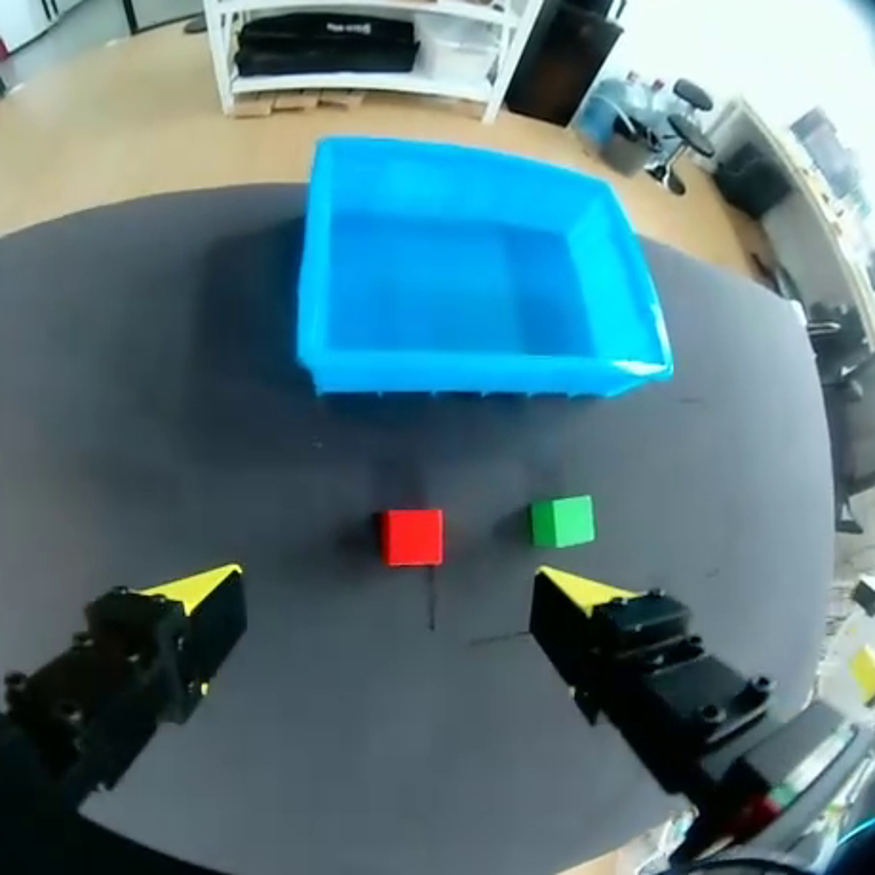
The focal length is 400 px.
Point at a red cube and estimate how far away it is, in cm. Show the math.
Pixel: (413, 541)
Edges: (383, 538), (442, 538)
Size in pixels = 442 - 383 = 59 px
Real size: about 3.2 cm
Depth = focal length * real size / size in pixels = 400 * 3.2 / 59 = 21.7 cm
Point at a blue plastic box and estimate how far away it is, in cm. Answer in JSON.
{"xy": [468, 271], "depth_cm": 27.8}
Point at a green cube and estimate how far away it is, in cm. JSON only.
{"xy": [562, 522], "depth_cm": 21.9}
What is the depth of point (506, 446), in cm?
25.6
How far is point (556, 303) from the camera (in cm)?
28.3
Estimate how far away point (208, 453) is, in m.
0.234
